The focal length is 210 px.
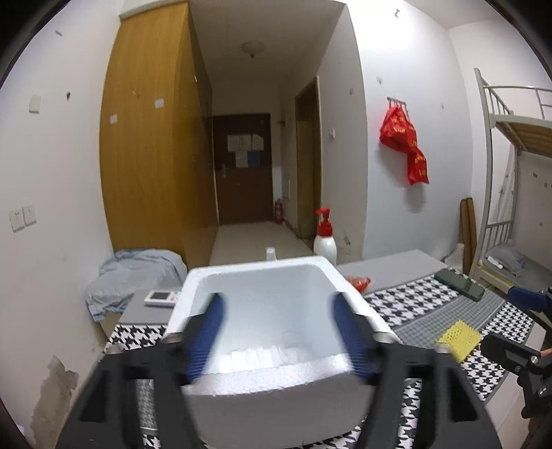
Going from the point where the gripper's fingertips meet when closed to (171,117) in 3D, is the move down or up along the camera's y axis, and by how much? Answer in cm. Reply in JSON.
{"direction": "up", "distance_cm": 80.3}

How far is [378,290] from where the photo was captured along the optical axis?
45.8 cm

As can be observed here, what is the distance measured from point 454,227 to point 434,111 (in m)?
1.202

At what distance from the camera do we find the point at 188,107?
1.452 metres

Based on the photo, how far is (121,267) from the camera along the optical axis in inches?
42.32

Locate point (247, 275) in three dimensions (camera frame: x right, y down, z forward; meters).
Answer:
(-0.036, 0.042, 0.251)

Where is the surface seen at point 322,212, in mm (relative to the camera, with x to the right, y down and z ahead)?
(83, -51, 383)

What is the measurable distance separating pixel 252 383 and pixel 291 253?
251.2 centimetres

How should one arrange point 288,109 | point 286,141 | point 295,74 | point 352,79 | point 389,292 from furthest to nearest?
point 286,141 → point 288,109 → point 295,74 → point 352,79 → point 389,292

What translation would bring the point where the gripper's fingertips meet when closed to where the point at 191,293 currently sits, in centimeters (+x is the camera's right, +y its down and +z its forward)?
(-8.8, 2.0, 7.1)

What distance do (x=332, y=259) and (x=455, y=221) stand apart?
2210 millimetres

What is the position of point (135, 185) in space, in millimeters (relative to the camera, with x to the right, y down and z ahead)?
(-935, -360, 1133)

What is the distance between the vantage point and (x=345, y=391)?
4.52 inches

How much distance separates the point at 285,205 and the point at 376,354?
12.121ft

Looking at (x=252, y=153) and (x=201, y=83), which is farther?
(x=252, y=153)

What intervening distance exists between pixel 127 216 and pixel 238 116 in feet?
9.786

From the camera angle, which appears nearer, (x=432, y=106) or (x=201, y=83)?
(x=432, y=106)

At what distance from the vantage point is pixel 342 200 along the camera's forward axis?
1.729 meters

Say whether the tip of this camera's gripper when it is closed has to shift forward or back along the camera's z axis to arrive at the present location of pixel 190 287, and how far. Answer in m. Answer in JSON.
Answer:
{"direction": "forward", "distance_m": 0.082}

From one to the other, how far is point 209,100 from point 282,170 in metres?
1.803

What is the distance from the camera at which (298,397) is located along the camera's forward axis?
0.352ft

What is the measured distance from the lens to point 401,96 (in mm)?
1158

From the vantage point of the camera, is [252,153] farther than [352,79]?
Yes

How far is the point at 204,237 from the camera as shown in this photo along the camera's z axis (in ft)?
7.381

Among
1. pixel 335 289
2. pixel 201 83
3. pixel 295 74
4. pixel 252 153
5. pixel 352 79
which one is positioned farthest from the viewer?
pixel 252 153

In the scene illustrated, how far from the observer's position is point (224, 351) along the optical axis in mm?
275

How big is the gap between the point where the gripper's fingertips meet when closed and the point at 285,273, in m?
0.128
